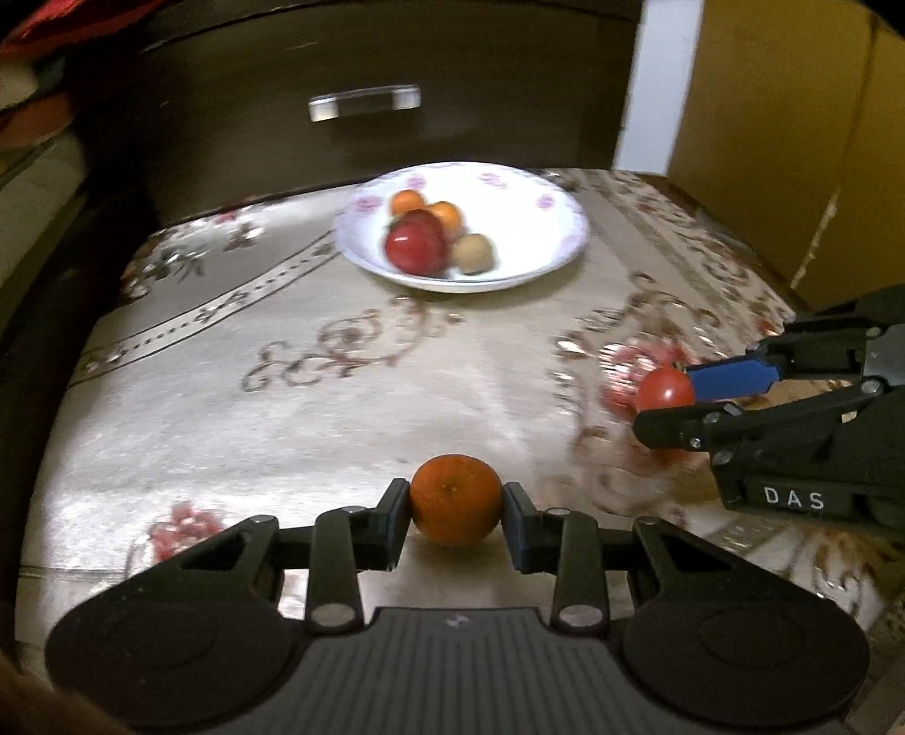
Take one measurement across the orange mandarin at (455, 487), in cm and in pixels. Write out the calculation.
Physical size ≈ 3.2 cm
Edge pixels: (455, 454), (457, 547)
Size in pixels = √((457 - 455)² + (547 - 454)²) = 93 px
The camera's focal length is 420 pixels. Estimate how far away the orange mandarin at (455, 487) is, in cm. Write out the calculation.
Distance from the camera = focal length × physical size / size in pixels = 420 × 3.2 / 93 = 14.5 cm
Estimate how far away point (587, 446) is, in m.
0.20
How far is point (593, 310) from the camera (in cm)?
26.0
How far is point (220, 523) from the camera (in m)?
0.17
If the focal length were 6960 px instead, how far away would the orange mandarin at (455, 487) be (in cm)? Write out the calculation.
Distance from the camera = focal length × physical size / size in pixels = 6960 × 3.2 / 93 = 239.5 cm
